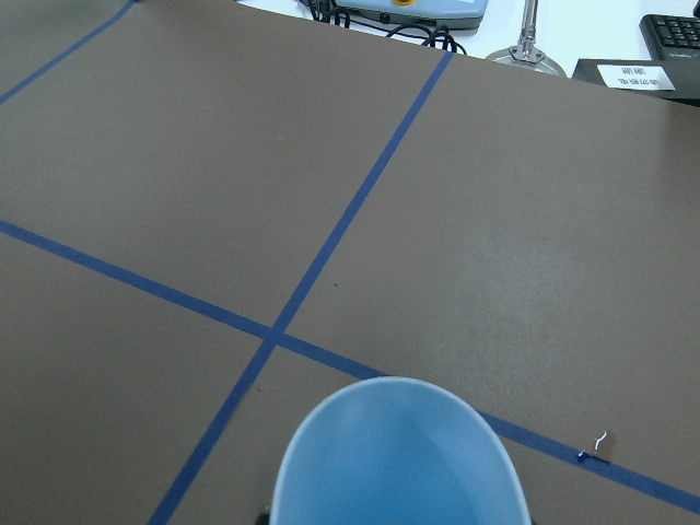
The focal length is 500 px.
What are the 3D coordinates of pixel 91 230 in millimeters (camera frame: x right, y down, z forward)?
(-213, -25, 414)

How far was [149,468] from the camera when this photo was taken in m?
0.300

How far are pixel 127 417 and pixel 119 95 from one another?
353mm

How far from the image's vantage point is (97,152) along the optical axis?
1.545 ft

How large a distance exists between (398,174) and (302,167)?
8.7cm

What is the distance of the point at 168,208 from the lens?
0.427 m

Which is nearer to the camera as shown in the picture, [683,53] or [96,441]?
[96,441]

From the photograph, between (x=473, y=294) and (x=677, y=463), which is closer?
(x=677, y=463)

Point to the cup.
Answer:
(398, 458)

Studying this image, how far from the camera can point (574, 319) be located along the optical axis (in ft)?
1.176

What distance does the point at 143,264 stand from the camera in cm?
39.2

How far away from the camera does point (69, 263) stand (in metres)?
0.394

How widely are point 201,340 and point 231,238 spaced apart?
0.301ft

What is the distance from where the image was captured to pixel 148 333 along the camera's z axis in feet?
1.167

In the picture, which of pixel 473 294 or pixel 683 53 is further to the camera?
pixel 683 53

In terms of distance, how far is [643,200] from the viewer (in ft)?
1.400

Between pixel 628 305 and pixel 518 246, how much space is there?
88mm

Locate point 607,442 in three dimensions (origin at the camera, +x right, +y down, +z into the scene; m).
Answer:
(0.157, 0.111, 0.307)
